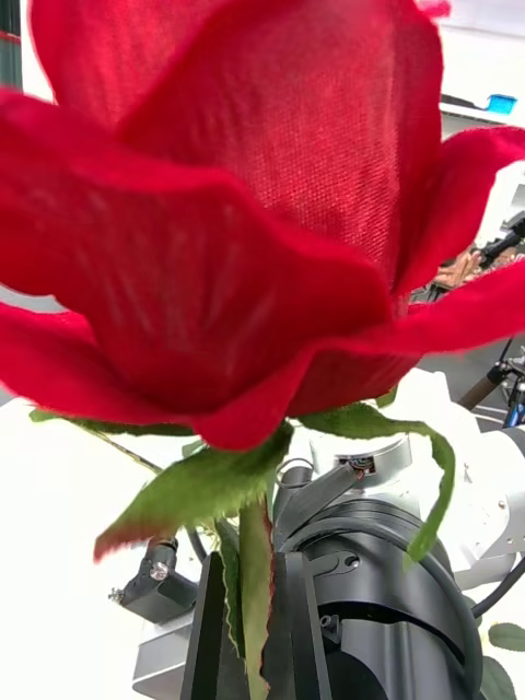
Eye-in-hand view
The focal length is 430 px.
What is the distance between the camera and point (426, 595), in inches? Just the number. 6.8
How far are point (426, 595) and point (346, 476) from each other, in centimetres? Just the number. 7.4
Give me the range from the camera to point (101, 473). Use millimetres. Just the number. 537
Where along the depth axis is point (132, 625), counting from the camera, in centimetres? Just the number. 38.2
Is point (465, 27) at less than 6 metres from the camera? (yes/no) yes
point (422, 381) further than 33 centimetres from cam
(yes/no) yes
